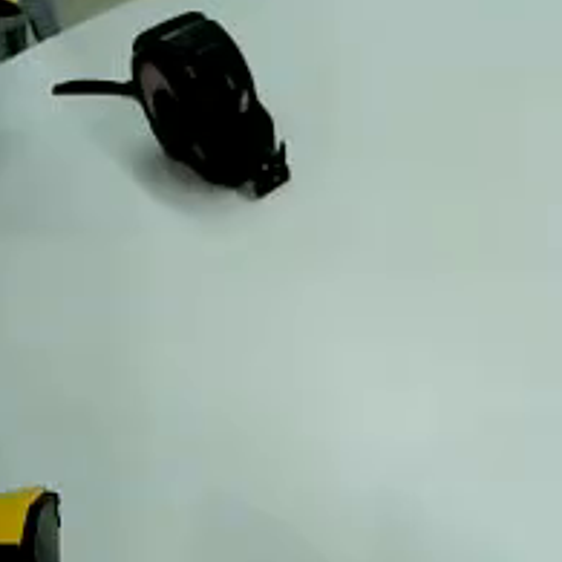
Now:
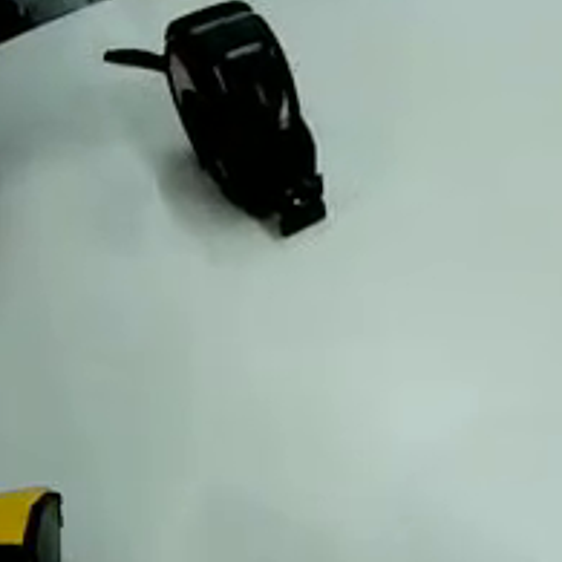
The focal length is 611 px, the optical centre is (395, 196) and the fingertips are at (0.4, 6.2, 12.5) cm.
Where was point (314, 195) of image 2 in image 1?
[278, 161]
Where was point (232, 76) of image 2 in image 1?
[203, 69]
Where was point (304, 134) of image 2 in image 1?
[262, 113]
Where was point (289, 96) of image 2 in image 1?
[247, 84]
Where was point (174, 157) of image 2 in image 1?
[143, 154]
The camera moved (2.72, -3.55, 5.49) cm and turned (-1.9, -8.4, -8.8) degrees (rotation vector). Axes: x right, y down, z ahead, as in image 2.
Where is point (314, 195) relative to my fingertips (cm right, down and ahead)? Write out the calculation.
Match in image 1: (278, 161)
Lens distortion: small
Corrected for the turn = (278, 161) rotated by (1.9, 8.4, 8.8) degrees = (377, 131)
Parallax in y = 131 − 195 = -64 px
Pixels from centre = 131 − 196 = -65 px
Depth = (focal length × move down − pixels from centre × move ahead) / parallax = (611 × (-3.55) − (-65) × 5.49) / (-64) = (-2169.05 − (-356.85)) / (-64) = -1812.2 / (-64) = 28.3 cm
Right of the camera = (x − centre x) × depth / focal length = (314 − 395) × 28.3 / 611 = -3.8 cm
Down from the camera = (y − centre y) × depth / focal length = (195 − 196) × 28.3 / 611 = 0.0 cm
From the fingertips = (right, down, depth) − fingertips = (-3.8, 0.0, 28.3) − (0.4, 6.2, 12.5) = (-4.2, -6.2, 15.8) cm
Would the fingertips close on that exact spot? no
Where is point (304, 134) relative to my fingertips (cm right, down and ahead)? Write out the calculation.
Match in image 1: (262, 113)
Lens distortion: small
Corrected for the turn = (262, 113) rotated by (1.9, 8.4, 8.8) degrees = (368, 82)
Parallax in x = 368 − 304 = 64 px
Pixels from centre = 368 − 395 = -27 px
Depth = (focal length × move right − pixels from centre × move ahead) / parallax = (611 × 2.72 − (-27) × 5.49) / 64 = (1661.92 − (-148.23)) / 64 = 1810.15 / 64 = 28.3 cm
Right of the camera = (x − centre x) × depth / focal length = (304 − 395) × 28.3 / 611 = -4.2 cm
Down from the camera = (y − centre y) × depth / focal length = (134 − 196) × 28.3 / 611 = -2.9 cm
From the fingertips = (right, down, depth) − fingertips = (-4.2, -2.9, 28.3) − (0.4, 6.2, 12.5) = (-4.6, -9.1, 15.8) cm
Would the fingertips close on that exact spot? no
